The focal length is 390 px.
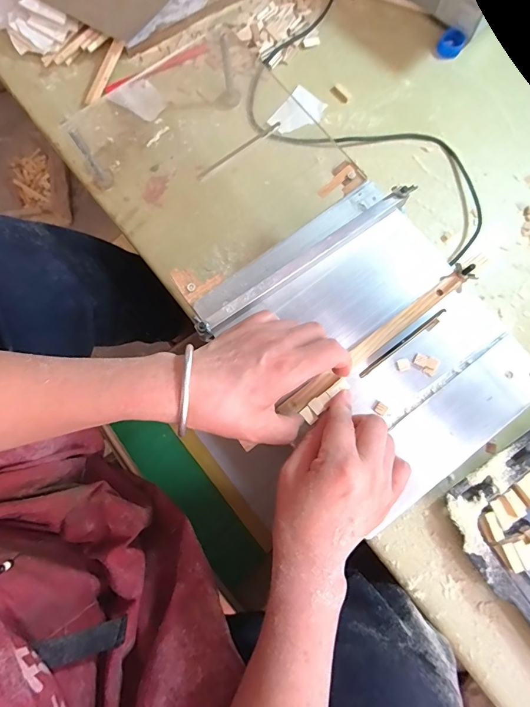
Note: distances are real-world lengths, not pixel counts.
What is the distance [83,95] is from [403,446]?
0.593 meters

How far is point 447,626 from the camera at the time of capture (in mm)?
394

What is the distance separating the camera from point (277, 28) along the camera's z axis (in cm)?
52.7

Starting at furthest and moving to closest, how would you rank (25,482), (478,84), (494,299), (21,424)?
(478,84) > (494,299) > (25,482) > (21,424)

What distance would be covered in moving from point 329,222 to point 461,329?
16.5cm

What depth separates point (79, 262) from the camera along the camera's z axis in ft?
1.532

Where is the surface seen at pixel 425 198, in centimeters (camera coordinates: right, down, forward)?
(20.6, -19.8, 49.4)

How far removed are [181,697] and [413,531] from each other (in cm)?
26.3

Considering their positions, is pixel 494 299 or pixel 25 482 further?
pixel 494 299

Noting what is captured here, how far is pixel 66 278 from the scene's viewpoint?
1.423 feet

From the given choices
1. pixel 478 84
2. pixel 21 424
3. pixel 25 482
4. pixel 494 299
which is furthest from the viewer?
pixel 478 84

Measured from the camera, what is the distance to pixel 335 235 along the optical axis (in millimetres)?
367

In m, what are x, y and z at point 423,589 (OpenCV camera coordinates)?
(0.166, 0.246, 0.403)

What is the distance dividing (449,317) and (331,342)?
13.9 centimetres

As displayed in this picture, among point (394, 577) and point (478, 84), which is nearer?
point (394, 577)

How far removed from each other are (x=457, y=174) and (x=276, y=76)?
275 mm

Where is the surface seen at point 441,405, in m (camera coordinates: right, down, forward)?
(0.161, 0.047, 0.353)

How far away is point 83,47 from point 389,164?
0.437 metres

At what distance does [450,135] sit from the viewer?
1.663 feet

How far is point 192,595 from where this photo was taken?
0.344m

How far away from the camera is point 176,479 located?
26.38 inches

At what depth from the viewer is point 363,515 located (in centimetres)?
28.2

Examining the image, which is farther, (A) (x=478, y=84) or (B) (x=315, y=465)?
(A) (x=478, y=84)
